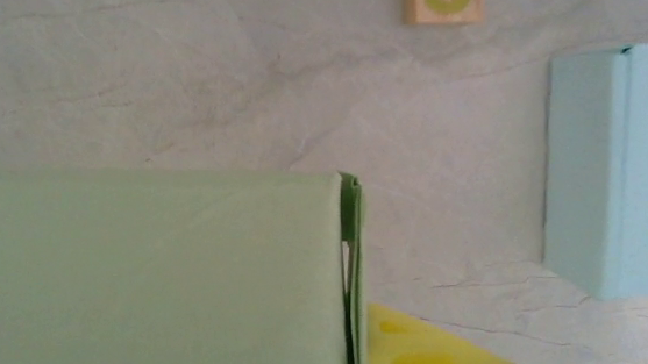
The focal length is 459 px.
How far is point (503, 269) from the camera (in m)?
0.221
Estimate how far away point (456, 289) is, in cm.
21.8
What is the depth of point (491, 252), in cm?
21.9
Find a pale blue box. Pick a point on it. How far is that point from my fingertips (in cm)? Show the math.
Where the fingertips would meet: pixel (342, 328), depth ≈ 9.3 cm
Pale blue box: pixel (632, 167), depth ≈ 17.8 cm
Forward = object depth - fingertip depth = 17.8 - 9.3 = 8.5 cm
Right of the fingertips ≈ 11.5 cm
Down from the fingertips ≈ -3.1 cm
Distance = √(forward² + right² + down²) = √(8.5² + 11.5² + (-3.1)²) = 14.6 cm
